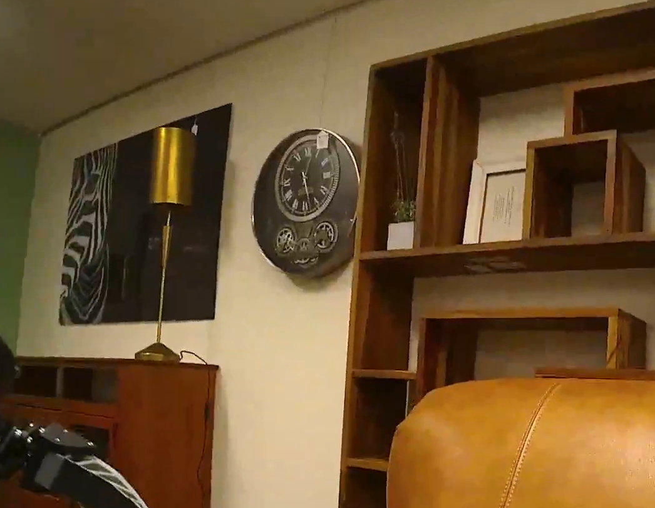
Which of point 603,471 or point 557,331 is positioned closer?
point 603,471

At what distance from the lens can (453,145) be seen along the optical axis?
2098 millimetres

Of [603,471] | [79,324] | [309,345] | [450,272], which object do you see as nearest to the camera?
[603,471]

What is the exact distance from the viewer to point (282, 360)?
8.526ft

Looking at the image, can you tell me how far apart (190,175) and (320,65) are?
0.759 m

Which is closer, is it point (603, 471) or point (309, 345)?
point (603, 471)

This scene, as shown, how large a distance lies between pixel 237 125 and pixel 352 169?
34.02 inches

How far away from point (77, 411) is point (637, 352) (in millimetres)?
2365

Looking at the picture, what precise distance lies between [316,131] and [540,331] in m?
1.290

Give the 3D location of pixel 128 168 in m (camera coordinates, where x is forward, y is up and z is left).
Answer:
(3.722, 0.476, 1.097)

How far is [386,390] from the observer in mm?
2040

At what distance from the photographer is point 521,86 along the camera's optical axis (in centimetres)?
208.3

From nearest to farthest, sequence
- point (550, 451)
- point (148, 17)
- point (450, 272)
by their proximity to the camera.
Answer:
point (550, 451) < point (450, 272) < point (148, 17)

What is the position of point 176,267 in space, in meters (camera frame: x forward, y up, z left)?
(3.202, -0.057, 0.736)

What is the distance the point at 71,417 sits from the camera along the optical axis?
9.293 feet

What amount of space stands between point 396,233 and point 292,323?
74.4 centimetres

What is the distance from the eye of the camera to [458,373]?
76.05 inches

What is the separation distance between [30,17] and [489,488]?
10.627ft

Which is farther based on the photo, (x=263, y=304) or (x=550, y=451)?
(x=263, y=304)

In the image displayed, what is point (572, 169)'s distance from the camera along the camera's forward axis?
1.773m

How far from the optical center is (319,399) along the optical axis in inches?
95.28

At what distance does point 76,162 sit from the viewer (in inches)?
166.02

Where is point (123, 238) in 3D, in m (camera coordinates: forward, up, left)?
(3.620, 0.095, 1.105)
